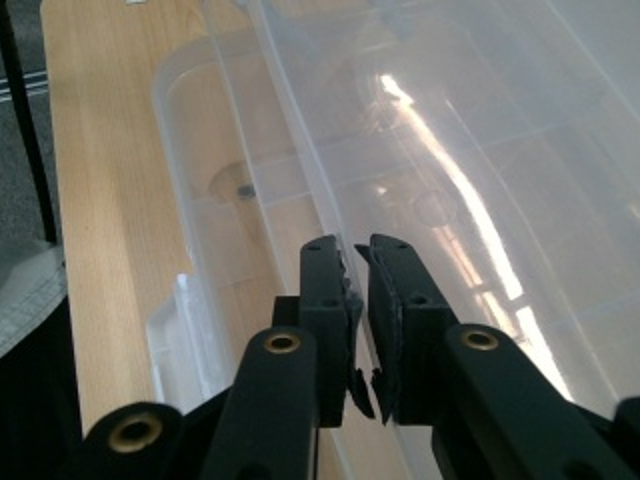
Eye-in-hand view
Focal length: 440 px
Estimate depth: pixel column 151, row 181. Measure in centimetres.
About 31.5 cm
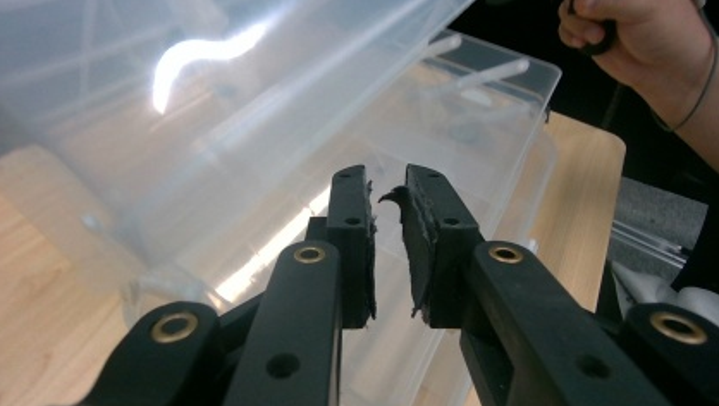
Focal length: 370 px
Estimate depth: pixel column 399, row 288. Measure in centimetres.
About 33.8 cm
